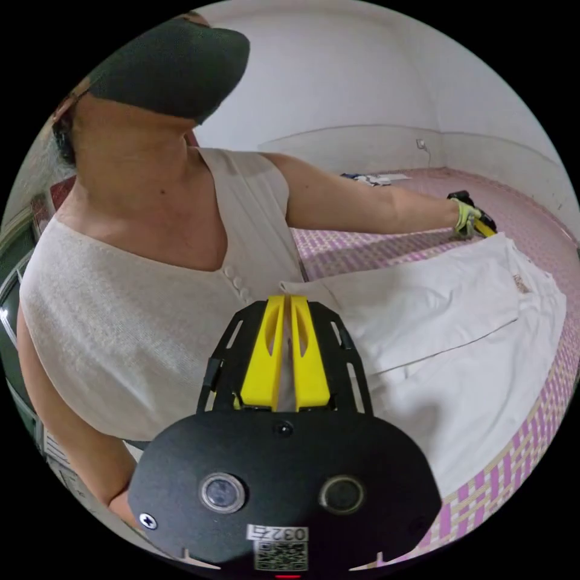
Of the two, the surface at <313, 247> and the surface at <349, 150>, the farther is the surface at <349, 150>.
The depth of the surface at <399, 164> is 1.204 m.
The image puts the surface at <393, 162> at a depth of 1.203 m.
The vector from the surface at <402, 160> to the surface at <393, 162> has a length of 0.135 m.
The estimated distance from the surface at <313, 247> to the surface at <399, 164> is 1.715 m.
